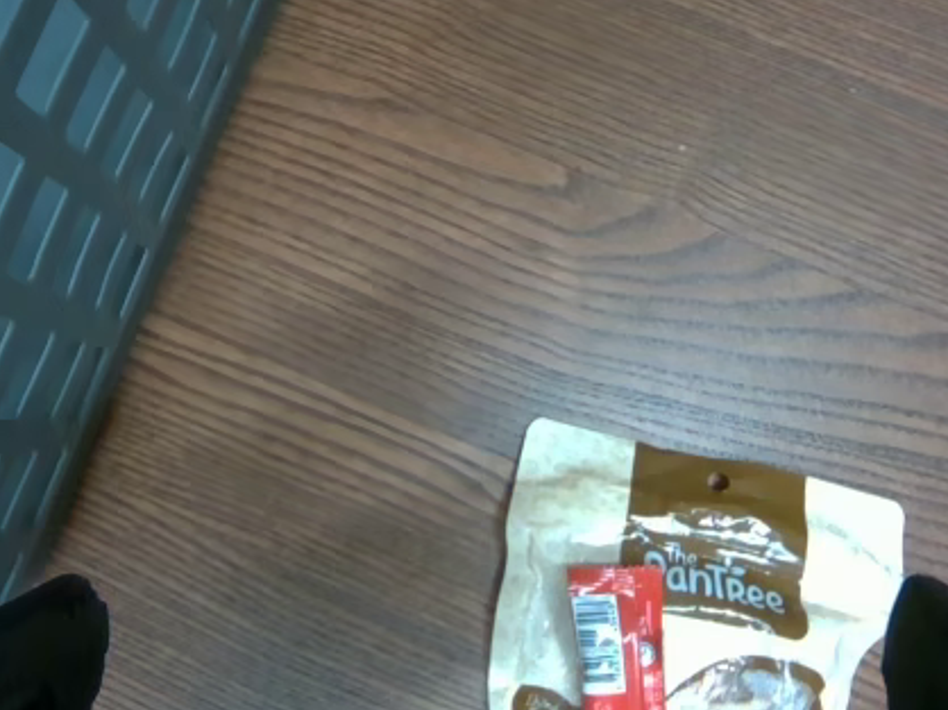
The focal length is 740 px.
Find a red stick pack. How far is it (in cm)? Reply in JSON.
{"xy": [613, 590], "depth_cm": 26.1}
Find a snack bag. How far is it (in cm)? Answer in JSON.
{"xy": [776, 547], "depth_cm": 27.7}
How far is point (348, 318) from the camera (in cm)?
30.0
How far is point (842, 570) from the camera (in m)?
0.279
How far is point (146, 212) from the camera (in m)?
0.255
